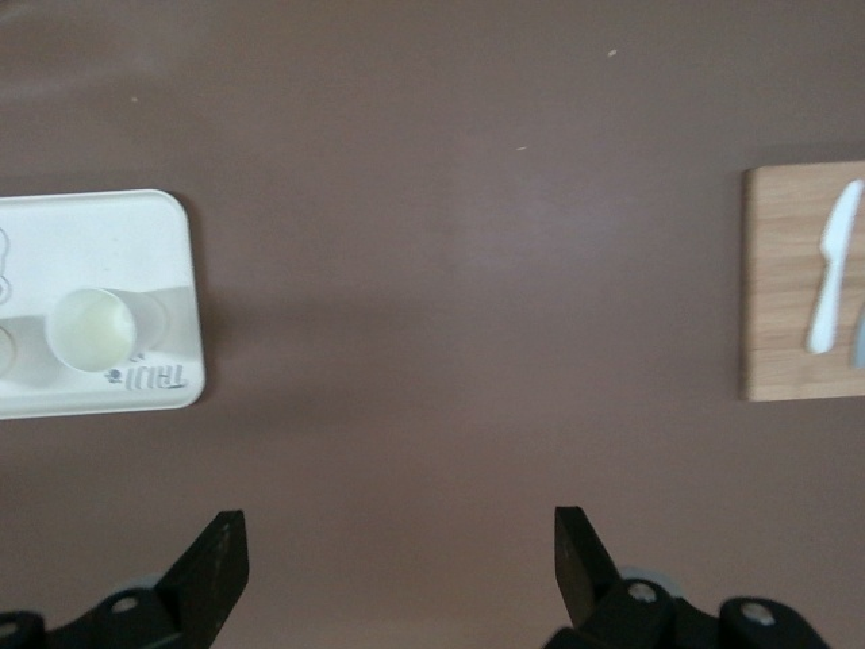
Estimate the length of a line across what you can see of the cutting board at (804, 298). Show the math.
Physical size ≈ 23.5 cm
Edges: (804, 165), (804, 398)
Apparent size = 398 − 165 = 233 px
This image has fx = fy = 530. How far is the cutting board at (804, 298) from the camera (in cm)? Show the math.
Depth = focal length × physical size / apparent size = 530 × 23.5 / 233 = 53.5 cm
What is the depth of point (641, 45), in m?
0.509
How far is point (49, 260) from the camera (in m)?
0.525
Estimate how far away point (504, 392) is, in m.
0.548
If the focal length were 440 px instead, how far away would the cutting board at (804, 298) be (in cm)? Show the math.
Depth = focal length × physical size / apparent size = 440 × 23.5 / 233 = 44.4 cm
